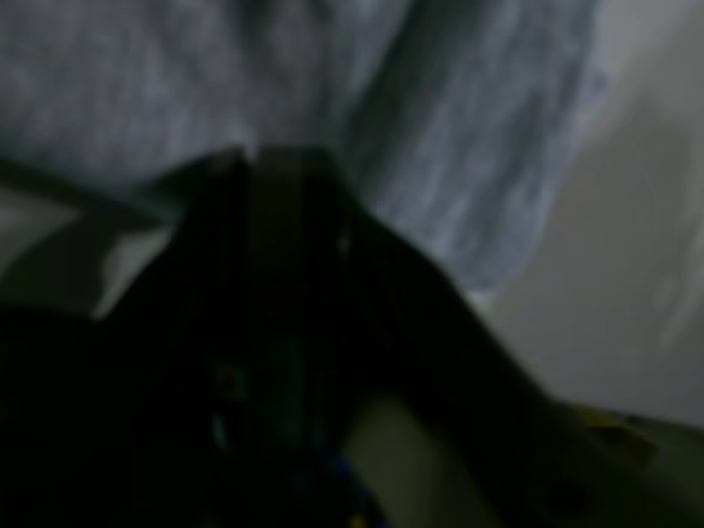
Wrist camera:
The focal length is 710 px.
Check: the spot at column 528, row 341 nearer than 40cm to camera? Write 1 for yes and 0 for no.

1

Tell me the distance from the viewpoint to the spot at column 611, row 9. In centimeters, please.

16.6cm

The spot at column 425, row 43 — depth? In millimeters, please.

124mm

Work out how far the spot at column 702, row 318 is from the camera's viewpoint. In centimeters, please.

30.7cm

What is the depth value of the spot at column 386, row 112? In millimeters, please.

125mm

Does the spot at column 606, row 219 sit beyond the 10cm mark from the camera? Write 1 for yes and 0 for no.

1

